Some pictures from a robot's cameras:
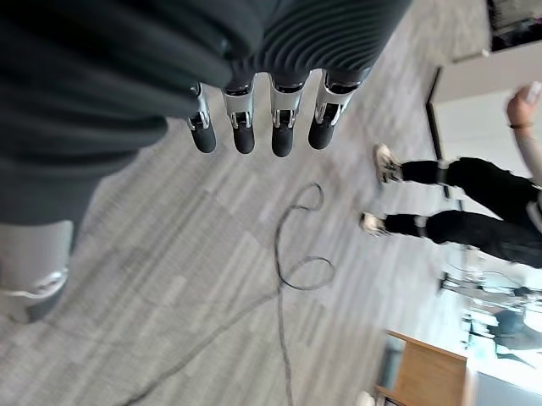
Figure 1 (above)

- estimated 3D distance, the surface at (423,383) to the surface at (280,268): 88.1cm
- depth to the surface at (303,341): 93.3cm
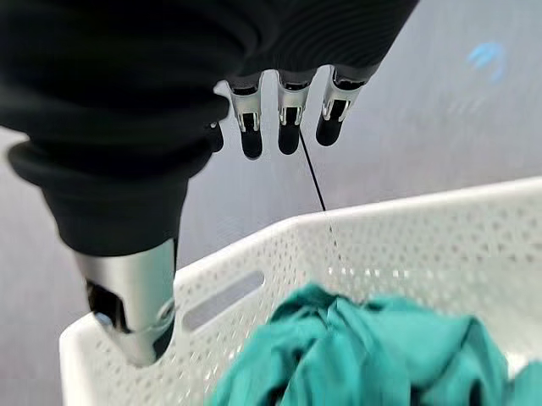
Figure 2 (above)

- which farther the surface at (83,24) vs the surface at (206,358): the surface at (206,358)
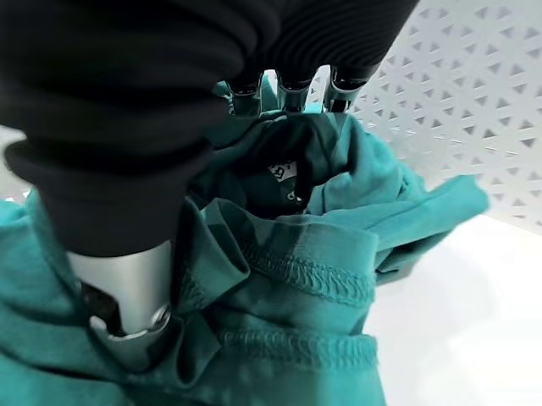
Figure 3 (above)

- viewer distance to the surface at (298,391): 9.0cm
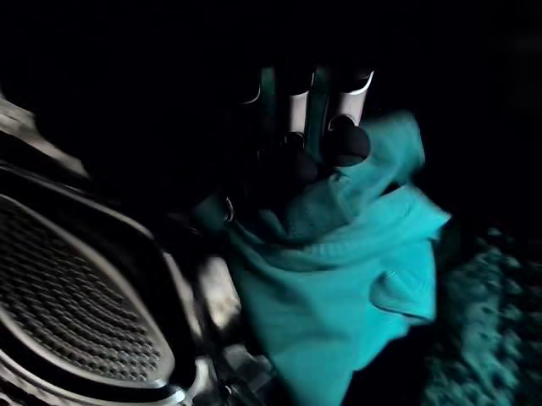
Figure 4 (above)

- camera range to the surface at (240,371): 9.8cm
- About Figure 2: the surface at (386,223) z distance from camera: 28.9cm
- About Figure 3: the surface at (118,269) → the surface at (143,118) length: 4.2cm
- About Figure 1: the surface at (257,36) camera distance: 6.8cm
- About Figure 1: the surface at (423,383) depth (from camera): 112.9cm
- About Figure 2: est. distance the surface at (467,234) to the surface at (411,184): 19.5cm
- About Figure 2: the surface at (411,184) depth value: 42.7cm
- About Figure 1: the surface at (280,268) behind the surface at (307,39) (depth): 77.9cm
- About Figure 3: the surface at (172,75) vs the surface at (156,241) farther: the surface at (156,241)
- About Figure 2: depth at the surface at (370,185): 46.5cm
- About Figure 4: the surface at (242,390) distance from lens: 9.8cm
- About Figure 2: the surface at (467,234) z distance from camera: 25.0cm
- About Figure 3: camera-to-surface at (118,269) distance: 7.2cm
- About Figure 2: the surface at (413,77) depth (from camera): 39.7cm
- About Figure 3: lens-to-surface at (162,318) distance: 8.9cm
